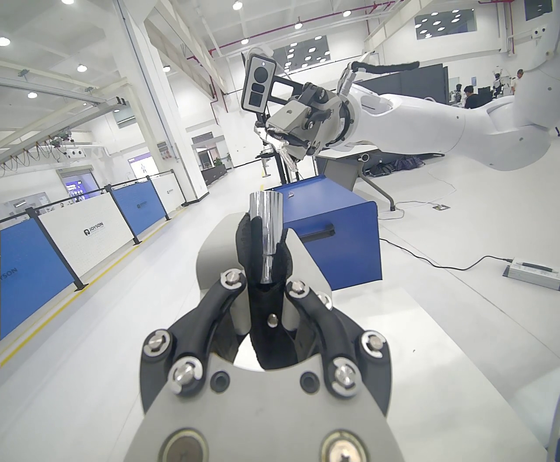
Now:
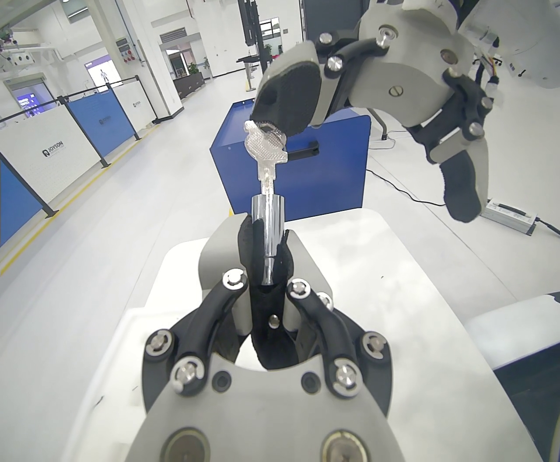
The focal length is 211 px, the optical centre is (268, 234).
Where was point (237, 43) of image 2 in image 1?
[254, 141]
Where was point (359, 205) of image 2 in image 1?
[379, 277]
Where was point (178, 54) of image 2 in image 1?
[206, 151]
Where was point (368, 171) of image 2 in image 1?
[382, 240]
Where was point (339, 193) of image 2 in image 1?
[358, 266]
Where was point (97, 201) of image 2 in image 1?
[125, 275]
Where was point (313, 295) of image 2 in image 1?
on the gripper
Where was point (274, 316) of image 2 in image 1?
moved
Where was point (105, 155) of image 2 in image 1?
[138, 234]
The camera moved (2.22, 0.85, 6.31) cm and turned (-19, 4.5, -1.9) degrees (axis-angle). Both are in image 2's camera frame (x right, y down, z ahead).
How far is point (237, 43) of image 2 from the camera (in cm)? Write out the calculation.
Same point in image 1: (254, 141)
Lens distortion: too large to triangulate
Depth ≈ 593.1 cm
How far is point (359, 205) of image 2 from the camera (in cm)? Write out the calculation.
Same point in image 1: (379, 277)
Lens distortion: small
With the camera's turn undone = (379, 277) rotated by (19, -4.5, 1.9) degrees = (357, 209)
Disparity in y = 209 − 205 = 4 px, too small to triangulate
Depth ≈ 65.6 cm
